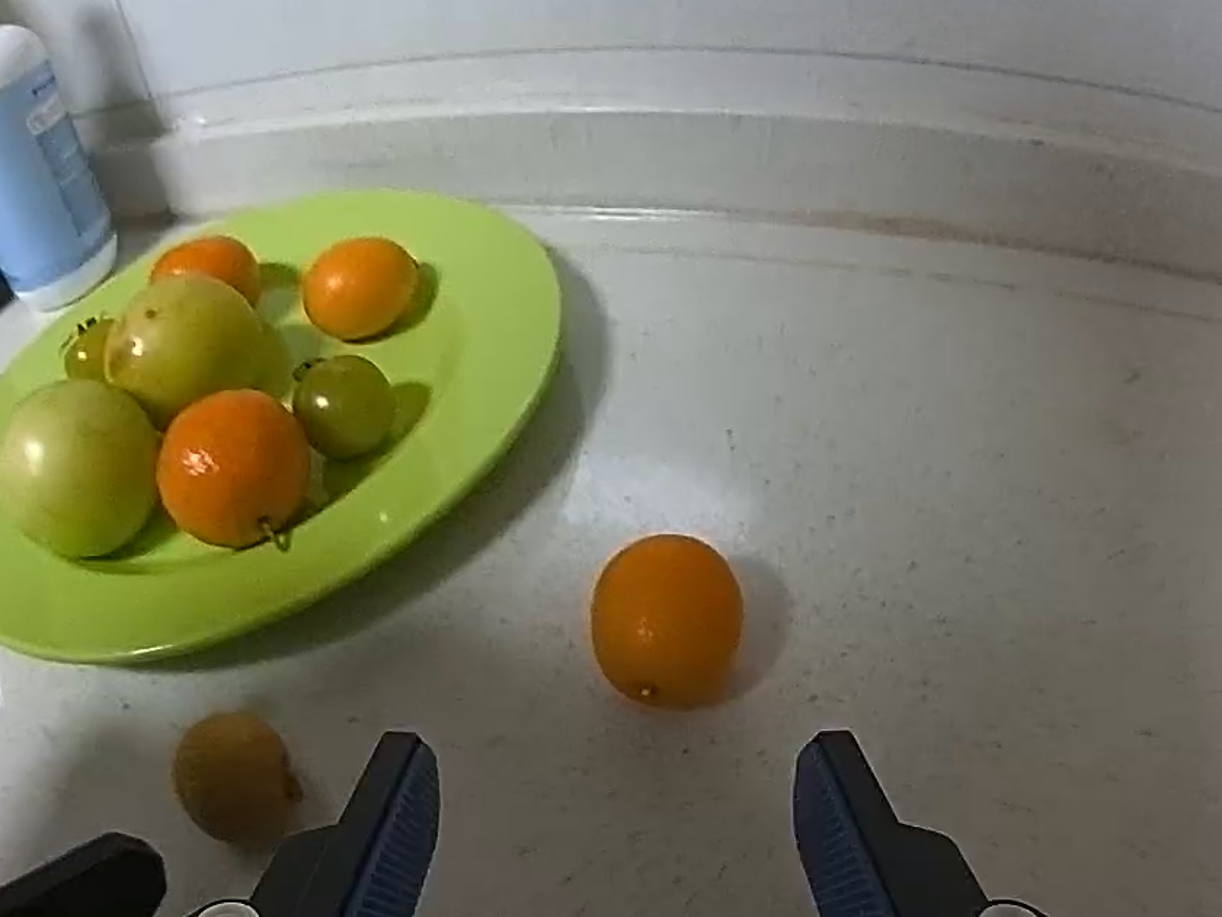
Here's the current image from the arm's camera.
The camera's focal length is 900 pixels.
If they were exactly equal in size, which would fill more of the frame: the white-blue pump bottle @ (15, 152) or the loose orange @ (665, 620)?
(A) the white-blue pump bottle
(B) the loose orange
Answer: (B)
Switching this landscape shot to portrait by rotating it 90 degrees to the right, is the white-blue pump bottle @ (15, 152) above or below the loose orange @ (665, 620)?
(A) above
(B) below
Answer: (A)
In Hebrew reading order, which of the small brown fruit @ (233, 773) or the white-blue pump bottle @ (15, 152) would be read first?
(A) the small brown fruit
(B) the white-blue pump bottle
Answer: (A)
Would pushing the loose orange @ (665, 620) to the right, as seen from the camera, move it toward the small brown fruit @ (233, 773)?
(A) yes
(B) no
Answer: (B)
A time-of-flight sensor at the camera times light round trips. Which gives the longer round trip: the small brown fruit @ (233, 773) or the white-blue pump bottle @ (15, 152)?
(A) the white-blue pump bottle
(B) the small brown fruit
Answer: (A)
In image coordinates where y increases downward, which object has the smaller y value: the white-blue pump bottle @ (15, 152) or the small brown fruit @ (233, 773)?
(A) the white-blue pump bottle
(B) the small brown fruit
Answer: (A)
